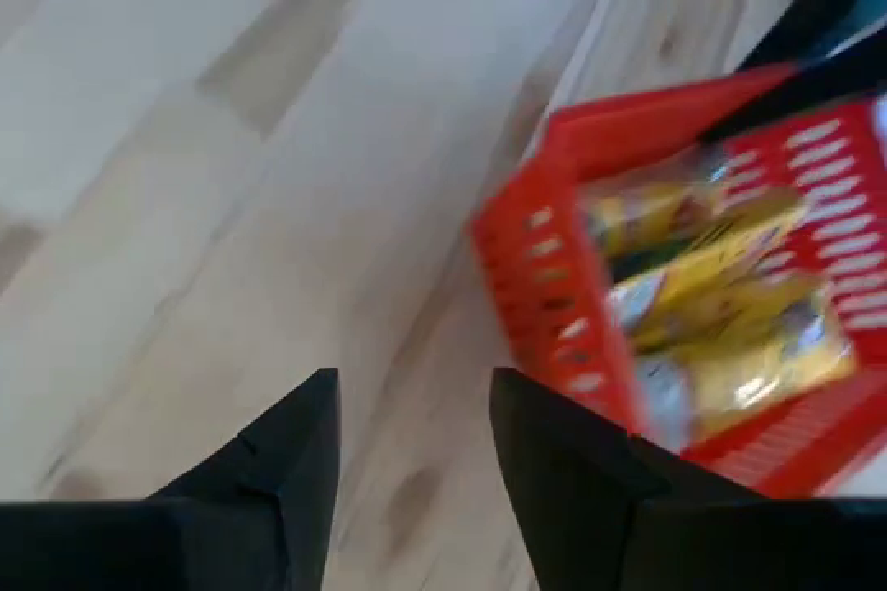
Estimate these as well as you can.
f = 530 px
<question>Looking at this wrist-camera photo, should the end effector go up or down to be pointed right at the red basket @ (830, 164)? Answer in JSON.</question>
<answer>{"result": "up"}</answer>
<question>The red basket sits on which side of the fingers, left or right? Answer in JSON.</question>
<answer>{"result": "right"}</answer>
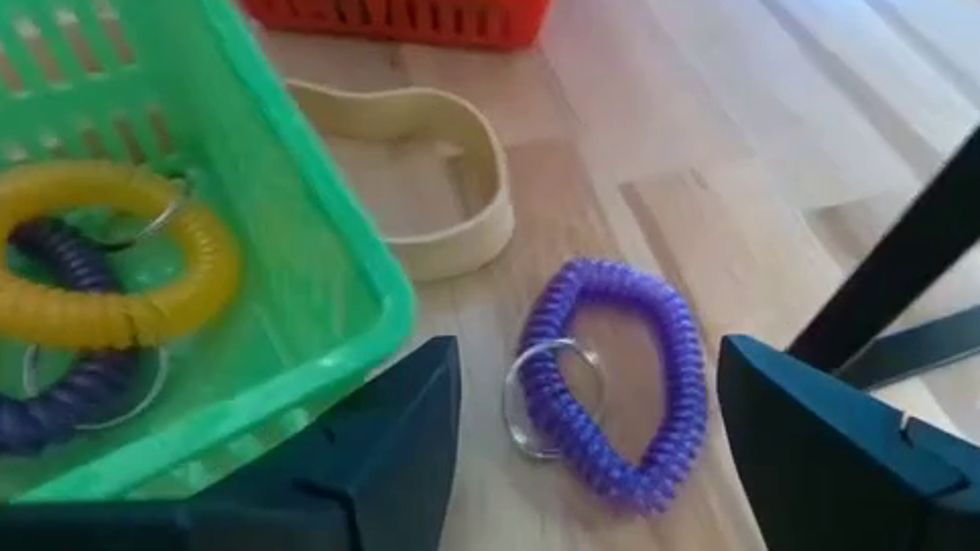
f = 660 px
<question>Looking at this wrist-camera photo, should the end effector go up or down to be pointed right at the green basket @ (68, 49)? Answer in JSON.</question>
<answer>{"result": "up"}</answer>
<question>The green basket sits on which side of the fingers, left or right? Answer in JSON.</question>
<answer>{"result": "left"}</answer>
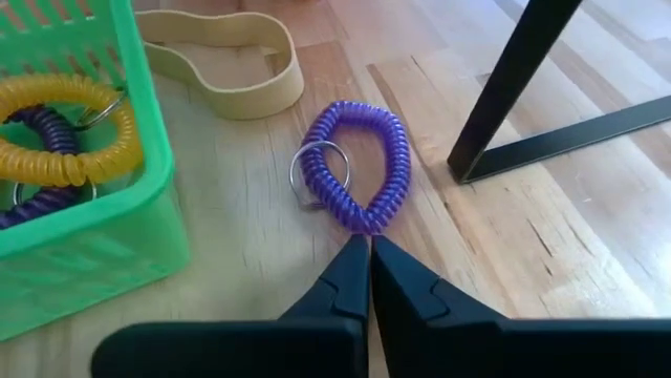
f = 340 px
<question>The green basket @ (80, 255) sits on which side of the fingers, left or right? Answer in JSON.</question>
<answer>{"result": "left"}</answer>
